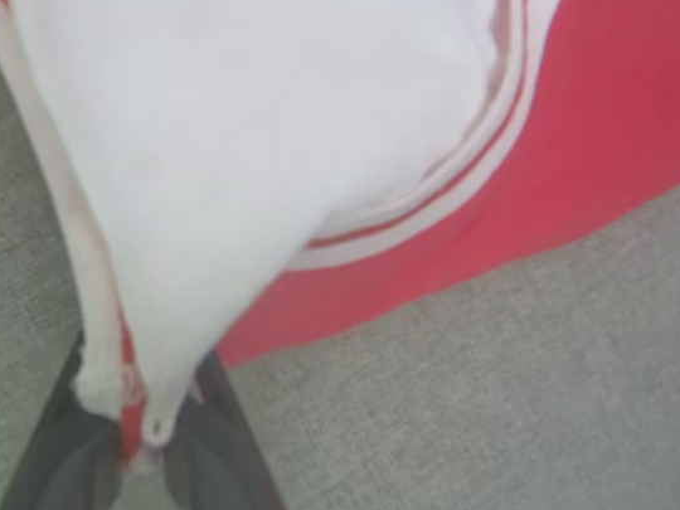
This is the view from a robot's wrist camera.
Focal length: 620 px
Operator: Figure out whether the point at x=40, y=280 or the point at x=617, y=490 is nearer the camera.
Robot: Of the point at x=617, y=490 and the point at x=40, y=280, nearest the camera position is the point at x=40, y=280.
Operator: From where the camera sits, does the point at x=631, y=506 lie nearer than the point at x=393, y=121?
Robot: no
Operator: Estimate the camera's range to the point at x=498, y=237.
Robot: The distance between the lens and the point at x=498, y=237 is 15.8 centimetres.
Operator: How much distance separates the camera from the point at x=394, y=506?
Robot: The distance between the lens and the point at x=394, y=506 is 15.2 centimetres.
